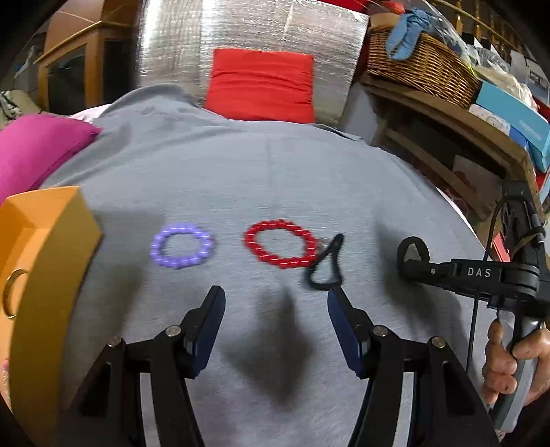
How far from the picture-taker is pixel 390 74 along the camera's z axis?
466 millimetres

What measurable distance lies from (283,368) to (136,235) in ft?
0.604

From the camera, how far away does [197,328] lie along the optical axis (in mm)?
75

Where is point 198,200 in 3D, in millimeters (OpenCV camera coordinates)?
(-89, -41, 232)

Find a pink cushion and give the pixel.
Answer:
(37, 148)

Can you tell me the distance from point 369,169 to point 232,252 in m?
0.350

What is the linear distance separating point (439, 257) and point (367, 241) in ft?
0.441

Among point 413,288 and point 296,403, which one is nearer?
point 296,403

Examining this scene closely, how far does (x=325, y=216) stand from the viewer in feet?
0.795

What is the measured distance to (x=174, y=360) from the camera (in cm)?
5.7

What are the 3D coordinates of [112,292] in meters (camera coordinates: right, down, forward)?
(-0.139, 0.049, 0.137)

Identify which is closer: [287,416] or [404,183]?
[287,416]

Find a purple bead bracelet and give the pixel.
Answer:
(181, 245)

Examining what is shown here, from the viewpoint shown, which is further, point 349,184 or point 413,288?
point 349,184

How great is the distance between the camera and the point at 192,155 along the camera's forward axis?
0.319 meters

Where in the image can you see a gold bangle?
(12,289)

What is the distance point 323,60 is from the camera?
654 mm

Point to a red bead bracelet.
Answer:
[280,248]

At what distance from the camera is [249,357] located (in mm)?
125

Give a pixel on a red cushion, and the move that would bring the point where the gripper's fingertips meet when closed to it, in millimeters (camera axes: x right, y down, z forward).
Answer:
(261, 85), offset (-47, -570, 483)

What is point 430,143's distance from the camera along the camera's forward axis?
0.762m

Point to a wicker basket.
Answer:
[422,65]

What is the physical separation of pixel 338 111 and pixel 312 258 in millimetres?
922
